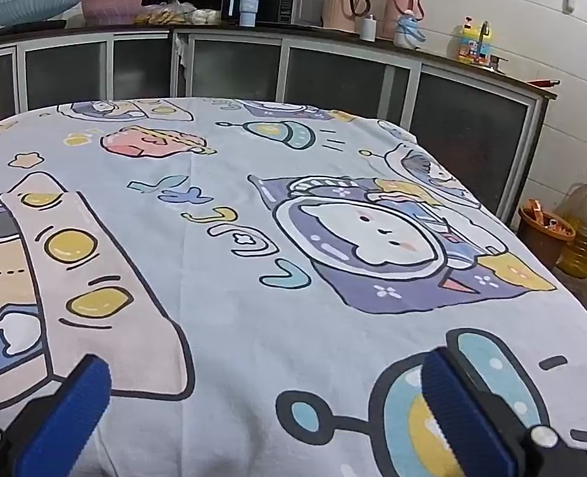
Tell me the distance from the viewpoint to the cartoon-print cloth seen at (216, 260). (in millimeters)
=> Its depth is about 295 millimeters.
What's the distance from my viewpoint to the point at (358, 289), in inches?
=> I'd estimate 11.6 inches.
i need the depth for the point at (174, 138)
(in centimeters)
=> I'd estimate 56.2 centimeters.
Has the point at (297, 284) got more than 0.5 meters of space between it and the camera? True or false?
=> False.
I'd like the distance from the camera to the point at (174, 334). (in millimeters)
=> Around 208 millimeters.
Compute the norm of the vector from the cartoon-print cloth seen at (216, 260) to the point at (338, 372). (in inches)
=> It's about 5.4 inches.
